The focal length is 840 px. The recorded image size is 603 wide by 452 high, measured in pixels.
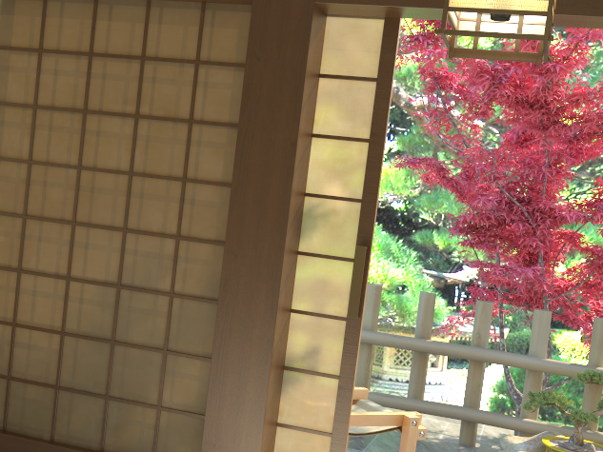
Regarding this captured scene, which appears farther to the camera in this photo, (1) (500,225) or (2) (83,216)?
(1) (500,225)

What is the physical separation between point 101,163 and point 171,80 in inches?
19.1

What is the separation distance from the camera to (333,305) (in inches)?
140

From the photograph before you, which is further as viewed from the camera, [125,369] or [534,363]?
[534,363]

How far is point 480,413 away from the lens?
580 cm

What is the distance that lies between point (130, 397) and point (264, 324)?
29.6 inches

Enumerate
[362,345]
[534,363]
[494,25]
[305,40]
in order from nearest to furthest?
[494,25] → [305,40] → [534,363] → [362,345]

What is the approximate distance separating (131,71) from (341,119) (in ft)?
3.09

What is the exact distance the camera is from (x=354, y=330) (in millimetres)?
3515

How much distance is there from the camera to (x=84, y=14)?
12.4ft

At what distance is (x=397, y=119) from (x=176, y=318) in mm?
6263

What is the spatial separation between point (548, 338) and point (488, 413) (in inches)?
26.2

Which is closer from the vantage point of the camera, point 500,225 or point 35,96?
point 35,96

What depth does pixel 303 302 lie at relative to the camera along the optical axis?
3.59m

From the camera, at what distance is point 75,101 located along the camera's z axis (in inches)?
149

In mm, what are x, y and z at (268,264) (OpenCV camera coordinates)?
(-135, 155, 3422)

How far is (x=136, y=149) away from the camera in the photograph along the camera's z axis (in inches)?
145

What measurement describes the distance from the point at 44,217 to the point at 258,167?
42.4 inches

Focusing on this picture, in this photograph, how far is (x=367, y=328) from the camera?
20.1 feet

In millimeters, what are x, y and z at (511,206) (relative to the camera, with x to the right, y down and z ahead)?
(1541, -145, 6245)

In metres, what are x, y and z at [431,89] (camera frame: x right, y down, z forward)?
(1.05, -1.11, 6.96)

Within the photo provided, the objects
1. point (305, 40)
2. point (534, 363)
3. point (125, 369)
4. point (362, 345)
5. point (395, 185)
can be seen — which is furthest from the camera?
point (395, 185)

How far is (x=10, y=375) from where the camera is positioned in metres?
3.86
